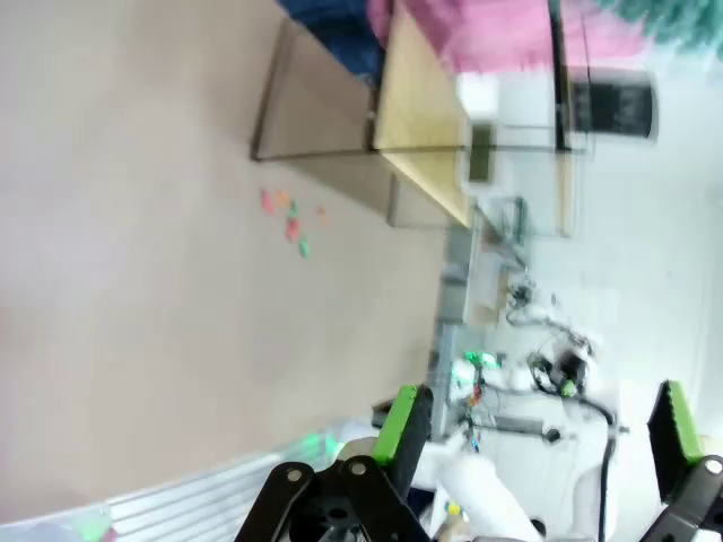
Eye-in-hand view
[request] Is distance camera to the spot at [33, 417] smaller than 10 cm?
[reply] no
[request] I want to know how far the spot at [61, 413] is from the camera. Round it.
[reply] 31 cm
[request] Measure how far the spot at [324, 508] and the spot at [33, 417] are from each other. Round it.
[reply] 36 cm
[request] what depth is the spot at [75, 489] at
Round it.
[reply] 32 cm
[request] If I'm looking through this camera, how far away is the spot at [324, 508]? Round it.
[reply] 9 cm
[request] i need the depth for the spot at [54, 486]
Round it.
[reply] 29 cm
